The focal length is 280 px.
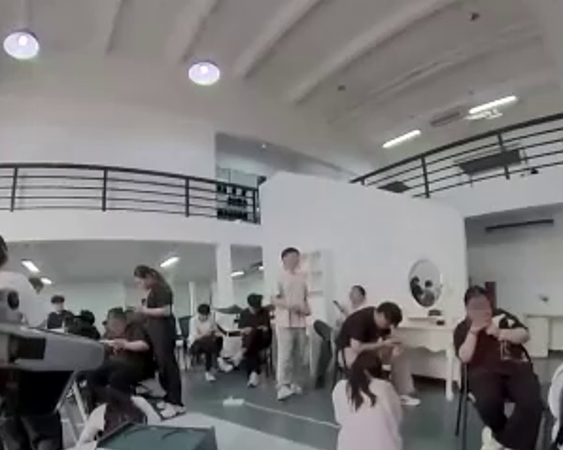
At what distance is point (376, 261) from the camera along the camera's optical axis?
3.87 m

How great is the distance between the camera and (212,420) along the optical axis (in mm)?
747

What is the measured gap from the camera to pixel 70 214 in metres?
4.42

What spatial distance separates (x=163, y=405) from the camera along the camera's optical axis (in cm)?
256.4

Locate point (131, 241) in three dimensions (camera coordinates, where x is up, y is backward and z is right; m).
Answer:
(-0.170, -4.936, -2.707)

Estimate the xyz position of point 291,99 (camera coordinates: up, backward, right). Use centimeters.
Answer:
(321.1, -749.8, 25.2)

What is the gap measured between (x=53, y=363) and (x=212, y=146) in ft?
21.95

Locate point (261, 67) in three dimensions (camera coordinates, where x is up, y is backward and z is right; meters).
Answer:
(3.693, -6.746, -0.448)

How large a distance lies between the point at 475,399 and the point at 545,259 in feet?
13.84

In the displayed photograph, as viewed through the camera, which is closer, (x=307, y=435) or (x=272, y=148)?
(x=307, y=435)

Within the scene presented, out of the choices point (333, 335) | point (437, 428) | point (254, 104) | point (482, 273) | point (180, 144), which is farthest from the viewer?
point (254, 104)

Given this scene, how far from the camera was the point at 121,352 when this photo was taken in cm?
254.7

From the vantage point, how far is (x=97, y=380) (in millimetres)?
2232

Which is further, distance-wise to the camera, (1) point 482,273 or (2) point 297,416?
(1) point 482,273

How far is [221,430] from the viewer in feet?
2.19

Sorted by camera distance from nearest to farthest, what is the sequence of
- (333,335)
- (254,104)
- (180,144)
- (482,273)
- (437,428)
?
(437,428), (333,335), (482,273), (180,144), (254,104)

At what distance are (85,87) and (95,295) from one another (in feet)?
16.84

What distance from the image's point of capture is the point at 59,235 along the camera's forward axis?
13.886ft

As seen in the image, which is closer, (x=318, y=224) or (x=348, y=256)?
(x=348, y=256)

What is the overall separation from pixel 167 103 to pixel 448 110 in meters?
6.83

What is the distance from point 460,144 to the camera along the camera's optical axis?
476.2 cm

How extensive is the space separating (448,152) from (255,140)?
4.23m

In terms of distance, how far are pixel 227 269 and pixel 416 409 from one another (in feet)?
14.40
